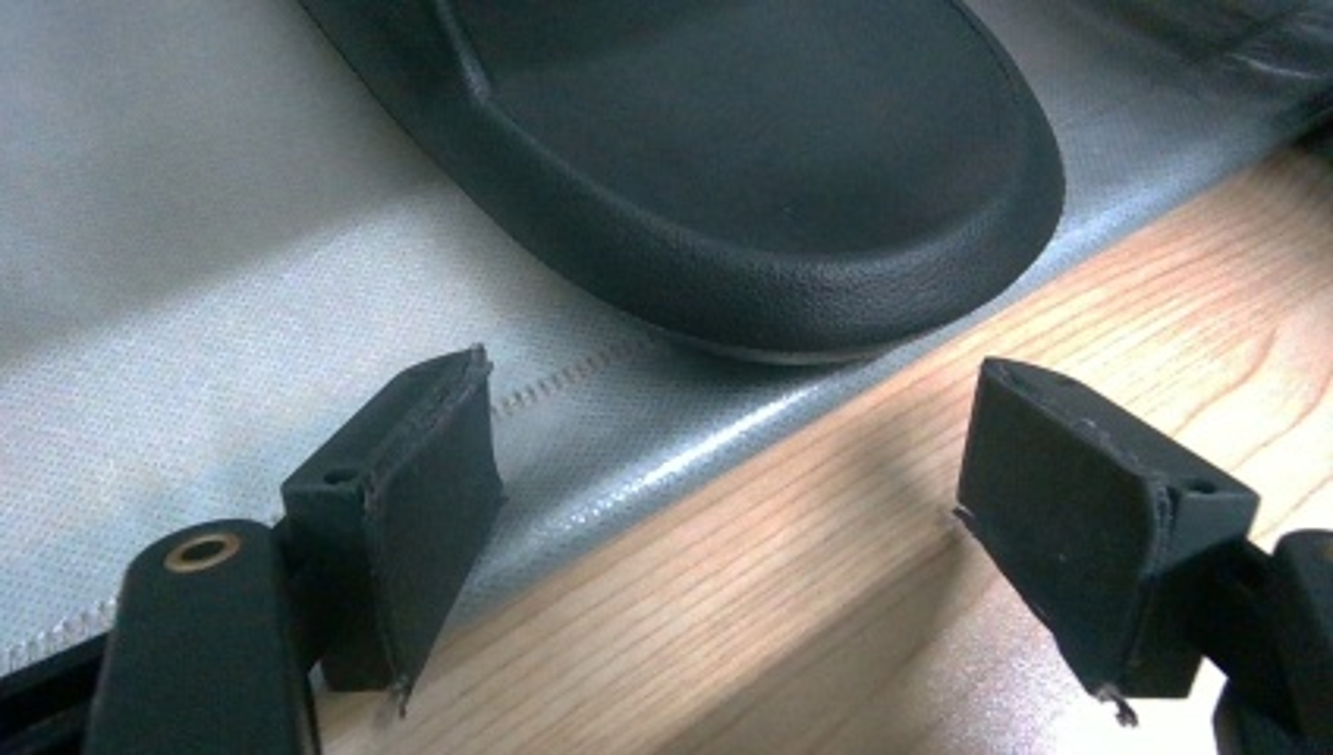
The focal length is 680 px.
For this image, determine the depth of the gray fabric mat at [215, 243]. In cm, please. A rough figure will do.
13 cm
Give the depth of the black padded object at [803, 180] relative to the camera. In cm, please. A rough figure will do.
10 cm
